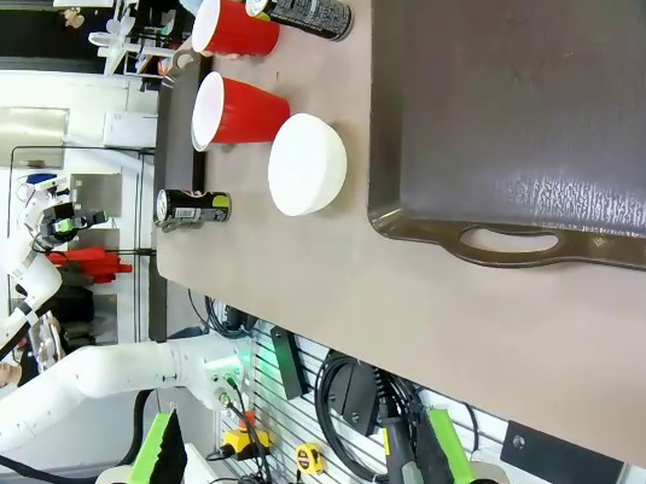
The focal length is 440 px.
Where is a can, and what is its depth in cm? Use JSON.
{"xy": [179, 206], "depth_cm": 66.7}
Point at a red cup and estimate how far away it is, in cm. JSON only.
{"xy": [223, 27], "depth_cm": 51.6}
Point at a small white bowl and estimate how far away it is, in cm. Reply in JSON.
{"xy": [307, 162], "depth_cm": 45.4}
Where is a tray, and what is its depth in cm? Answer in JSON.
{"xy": [522, 108], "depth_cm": 28.2}
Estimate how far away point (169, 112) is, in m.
0.894
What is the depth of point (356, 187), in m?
0.459
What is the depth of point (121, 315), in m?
4.361
